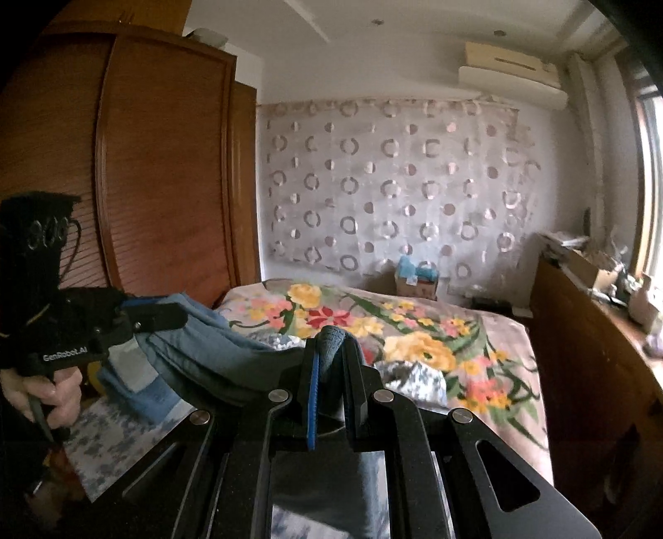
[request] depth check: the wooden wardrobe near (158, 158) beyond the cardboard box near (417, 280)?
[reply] No
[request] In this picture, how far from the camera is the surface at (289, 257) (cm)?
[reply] It's 244.3 cm away.
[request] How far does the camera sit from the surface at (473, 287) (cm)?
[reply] 187.3 cm from the camera.
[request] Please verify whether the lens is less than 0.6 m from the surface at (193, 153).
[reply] No
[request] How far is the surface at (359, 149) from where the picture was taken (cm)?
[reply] I'd estimate 182.4 cm.
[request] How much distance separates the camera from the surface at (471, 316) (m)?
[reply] Looks like 1.167 m.
